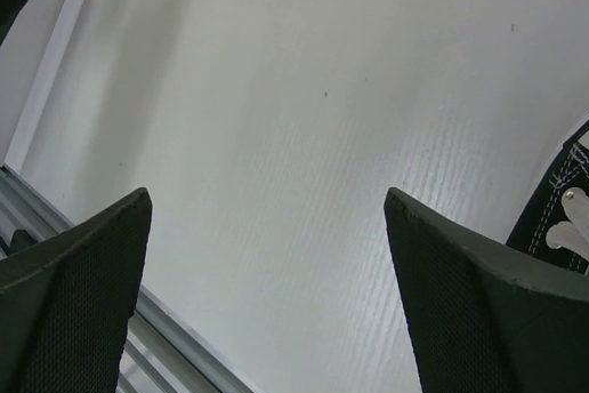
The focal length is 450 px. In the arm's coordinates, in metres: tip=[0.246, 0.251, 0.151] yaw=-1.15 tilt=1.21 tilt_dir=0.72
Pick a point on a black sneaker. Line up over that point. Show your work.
Black sneaker: pixel (577, 225)
Where the gripper would land: (419, 217)
Offset right in the picture ≈ 0.080 m
Offset up in the picture ≈ -0.009 m
Picture right, in the arm's axes = (cos(yaw), sin(yaw)) = (cos(-1.15), sin(-1.15)) = (0.408, -0.913)
Picture up, in the arm's axes = (-sin(yaw), cos(yaw)) = (0.913, 0.408)
Move = offset right * picture right + offset up * picture up = 0.080 * (0.408, -0.913) + (-0.009) * (0.913, 0.408) = (0.024, -0.077) m
Target = tip + move = (0.246, 0.251) + (0.024, -0.077) = (0.270, 0.174) m
Length of the move = sqrt(0.024^2 + (-0.077)^2) = 0.081 m
Lined up to begin with (within 0.02 m)? 0.081 >= 0.02, so no
